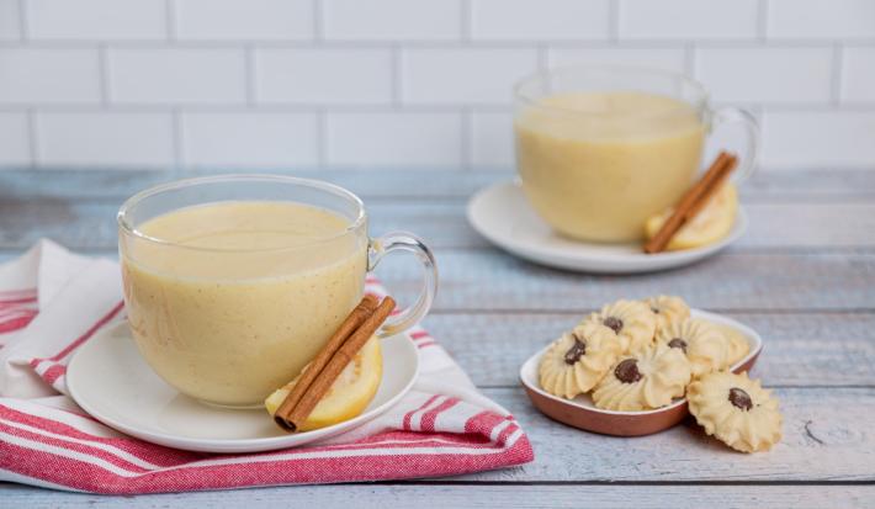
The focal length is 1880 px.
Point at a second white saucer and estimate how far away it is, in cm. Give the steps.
Position in the image: (565, 253)
Edges: (468, 218), (735, 240)
Apparent size = √((735 - 468)² + (240 - 218)²) = 268 px
Actual size ≈ 14.7 cm
Distance = focal length · actual size / apparent size = 1880 · 14.7 / 268 = 103.1 cm
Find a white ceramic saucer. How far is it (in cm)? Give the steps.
Position in the image: (190, 419)
Edges: (72, 394), (392, 404)
Apparent size = √((392 - 72)² + (404 - 394)²) = 320 px
Actual size ≈ 13.6 cm
Distance = focal length · actual size / apparent size = 1880 · 13.6 / 320 = 79.9 cm
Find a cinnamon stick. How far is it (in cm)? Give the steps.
Position in the image: (333, 369)
Edges: (282, 427), (393, 300)
Apparent size = √((393 - 282)² + (427 - 300)²) = 169 px
Actual size ≈ 6.9 cm
Distance = focal length · actual size / apparent size = 1880 · 6.9 / 169 = 76.8 cm
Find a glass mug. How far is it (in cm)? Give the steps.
Position in the image: (249, 281)
Edges: (126, 298), (431, 256)
Apparent size = √((431 - 126)² + (298 - 256)²) = 308 px
Actual size ≈ 12.7 cm
Distance = focal length · actual size / apparent size = 1880 · 12.7 / 308 = 77.5 cm
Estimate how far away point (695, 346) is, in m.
0.805
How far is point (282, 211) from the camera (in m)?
0.829
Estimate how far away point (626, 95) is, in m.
1.055
